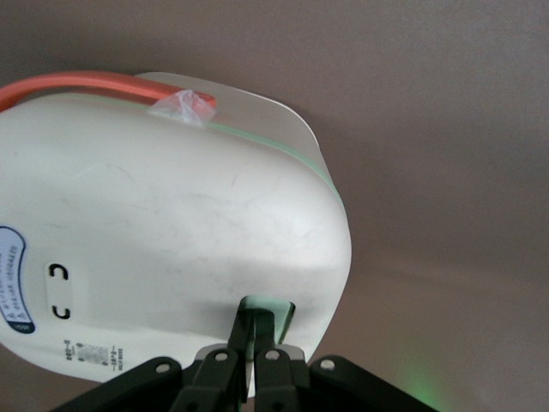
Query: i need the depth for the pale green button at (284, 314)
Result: 15.5 centimetres
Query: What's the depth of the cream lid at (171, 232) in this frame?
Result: 13.6 centimetres
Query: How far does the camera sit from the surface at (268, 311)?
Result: 14.9 centimetres
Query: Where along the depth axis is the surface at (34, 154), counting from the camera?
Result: 12.5 centimetres
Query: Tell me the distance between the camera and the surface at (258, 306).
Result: 15.3 centimetres
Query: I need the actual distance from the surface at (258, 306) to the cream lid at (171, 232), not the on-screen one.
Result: 5.3 centimetres
